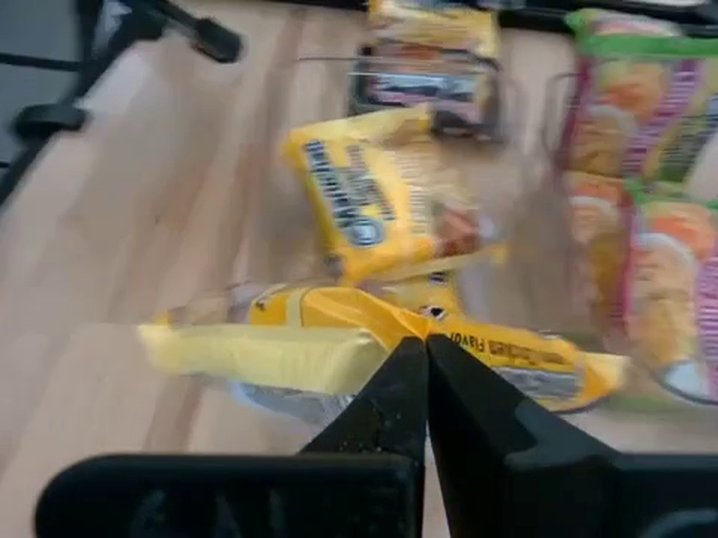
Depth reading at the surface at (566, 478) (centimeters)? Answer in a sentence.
I'd estimate 4.2 centimeters.
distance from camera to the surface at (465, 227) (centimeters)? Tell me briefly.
30.2 centimeters from the camera.
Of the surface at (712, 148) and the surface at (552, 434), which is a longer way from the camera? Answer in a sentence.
The surface at (712, 148), it's more distant.
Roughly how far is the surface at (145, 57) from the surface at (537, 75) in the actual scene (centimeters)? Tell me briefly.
Roughly 42.0 centimeters.
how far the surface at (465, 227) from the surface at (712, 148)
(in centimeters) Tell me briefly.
Best guess: 35.1 centimeters.
